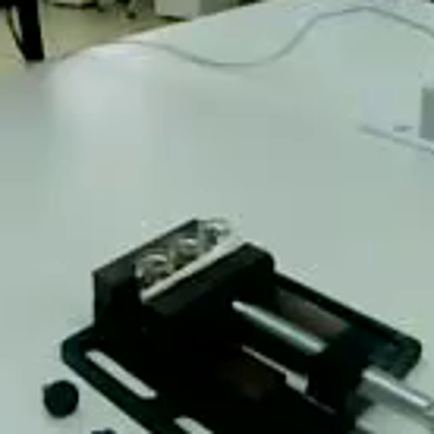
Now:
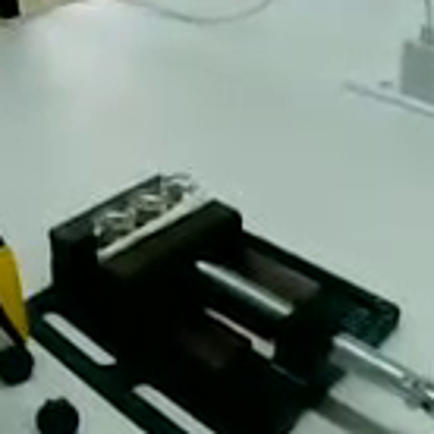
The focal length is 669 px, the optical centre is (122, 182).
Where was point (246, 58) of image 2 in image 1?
[269, 102]
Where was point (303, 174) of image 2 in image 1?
[327, 217]
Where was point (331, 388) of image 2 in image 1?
[359, 417]
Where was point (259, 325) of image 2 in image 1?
[292, 361]
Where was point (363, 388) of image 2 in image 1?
[389, 417]
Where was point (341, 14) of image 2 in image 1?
[359, 57]
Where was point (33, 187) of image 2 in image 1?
[69, 229]
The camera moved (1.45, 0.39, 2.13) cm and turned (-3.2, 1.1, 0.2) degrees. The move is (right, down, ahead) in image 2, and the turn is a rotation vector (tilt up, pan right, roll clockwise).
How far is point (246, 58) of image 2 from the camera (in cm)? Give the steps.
Same point in image 1: (269, 102)
Lens distortion: small
With the camera's turn undone = (269, 102) rotated by (3.2, -1.1, -0.2) degrees = (256, 64)
Shift in x = 256 - 246 = 10 px
Pixels from centre = 256 - 122 = 134 px
Depth = (focal length · move right - pixels from centre · move ahead) / shift = (669 · 1.45 - 134 · 2.13) / 10 = (970.05 - 285.42) / 10 = 684.63 / 10 = 68.5 cm
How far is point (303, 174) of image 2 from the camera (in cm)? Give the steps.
Same point in image 1: (327, 217)
Lens distortion: too large to triangulate
Depth by eye ≈ 45.8 cm
